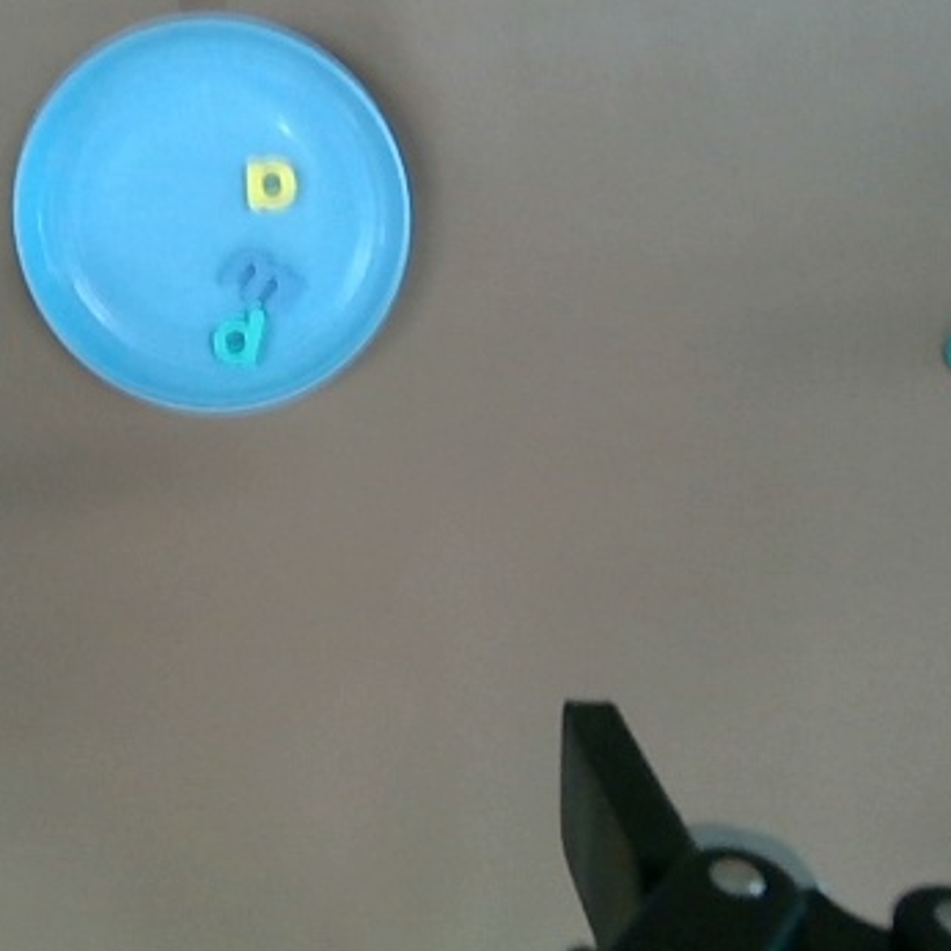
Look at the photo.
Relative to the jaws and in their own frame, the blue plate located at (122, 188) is 9.1 cm to the left, 9.7 cm up and 39.0 cm forward.
